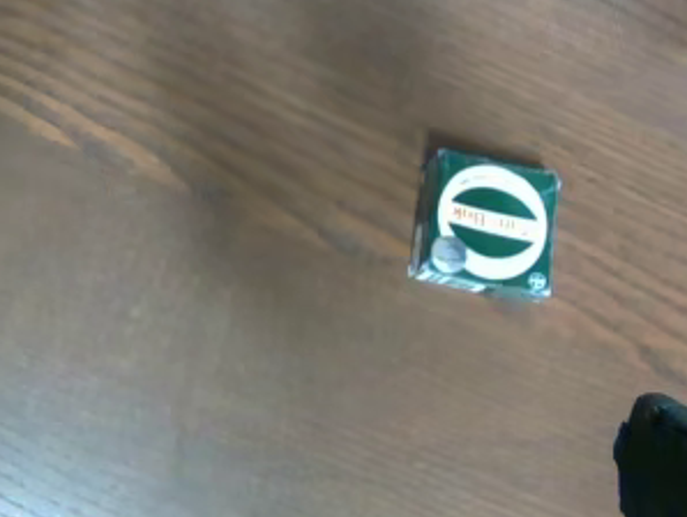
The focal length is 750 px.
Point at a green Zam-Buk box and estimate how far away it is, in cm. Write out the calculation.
Position in the image: (487, 199)
Endpoints: (415, 214), (552, 234)
Size in the image = √((552 − 415)² + (234 − 214)²) = 138 px
Real size ≈ 6.7 cm
Distance = focal length × real size / size in the image = 750 × 6.7 / 138 = 36.4 cm
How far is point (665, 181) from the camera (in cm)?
41.0
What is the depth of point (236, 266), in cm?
37.1
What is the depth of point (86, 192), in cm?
37.3
